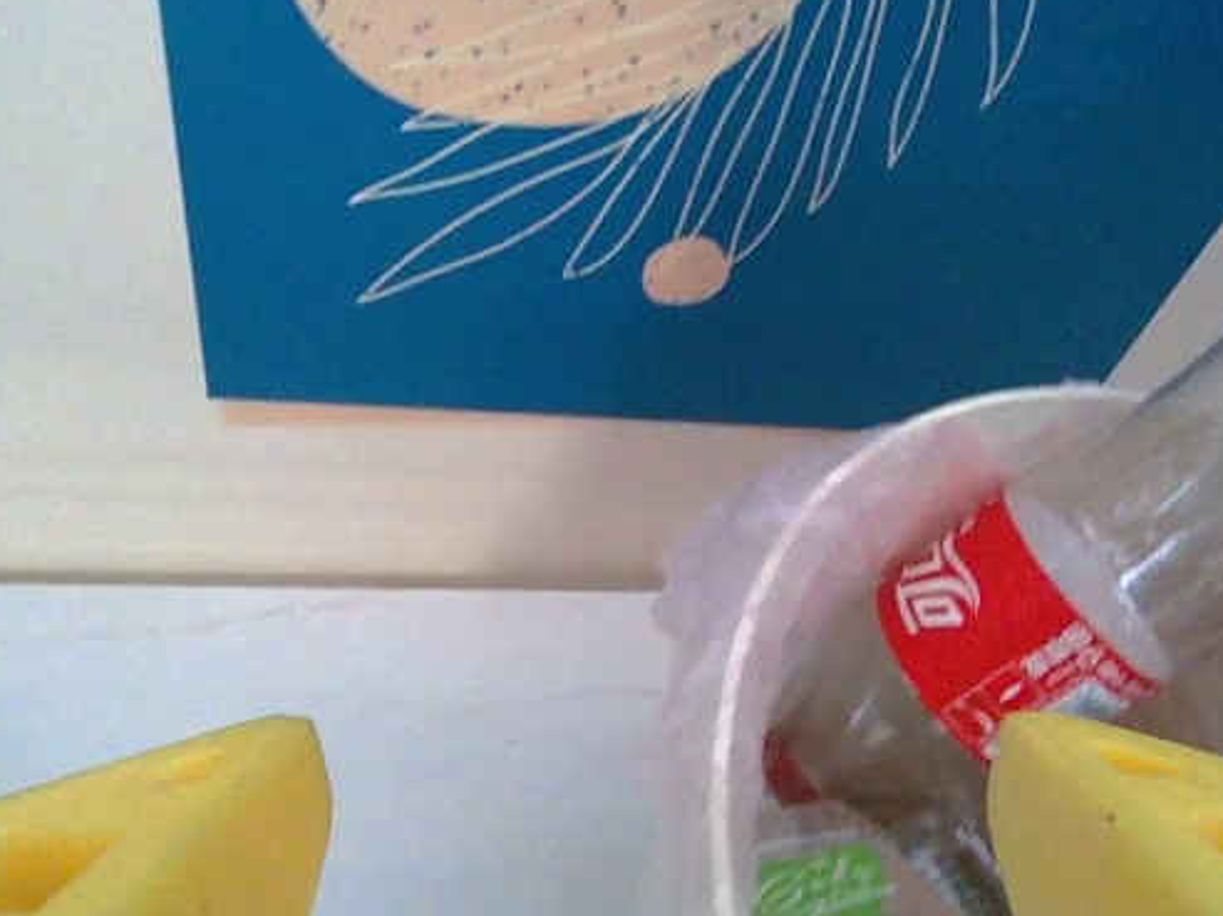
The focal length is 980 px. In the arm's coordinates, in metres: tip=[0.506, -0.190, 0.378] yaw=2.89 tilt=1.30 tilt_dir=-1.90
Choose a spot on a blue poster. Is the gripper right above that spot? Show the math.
Blue poster: pixel (1040, 229)
Going straight down, the gripper lands: below the picture
Offset right in the picture ≈ 0.188 m
Offset up in the picture ≈ 0.303 m
Picture right, in the arm's axes = (cos(yaw), sin(yaw)) = (cos(2.89), sin(2.89)) = (-0.969, 0.249)
Picture up, in the arm's axes = (-sin(yaw), cos(yaw)) = (-0.249, -0.969)
Move = offset right × picture right + offset up × picture up = 0.188 × (-0.969, 0.249) + 0.303 × (-0.249, -0.969) = (-0.258, -0.247) m
Goal = tip + move = (0.506, -0.190) + (-0.258, -0.247) = (0.248, -0.437) m
Length of the move = √((-0.258)² + (-0.247)²) = 0.357 m
Lined up (within 0.02 m)? 0.357 ≥ 0.02, so no
